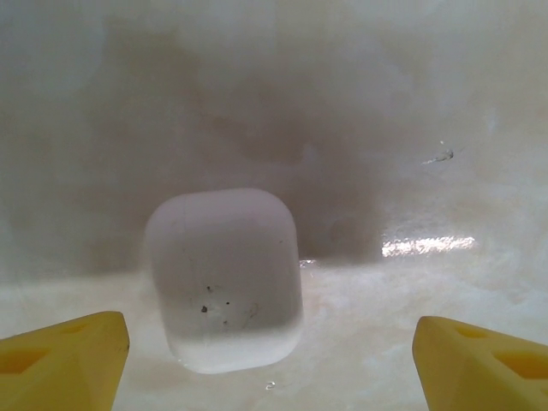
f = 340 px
<question>Could you estimate how far the spot at pixel <479, 332> is from the camera in mm? Return JSON.</question>
<answer>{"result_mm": 77}</answer>
<question>What distance is the spot at pixel <351, 68> from the camera at in mm? Return JSON.</question>
<answer>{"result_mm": 99}</answer>
<question>what depth is the spot at pixel <506, 66> at
(Unit: mm) Return JSON.</question>
<answer>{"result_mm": 101}</answer>
<question>Which sits in front relative to the camera, the spot at pixel <428, 388> or the spot at pixel <408, 230>? Return JSON.</question>
<answer>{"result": "spot at pixel <428, 388>"}</answer>
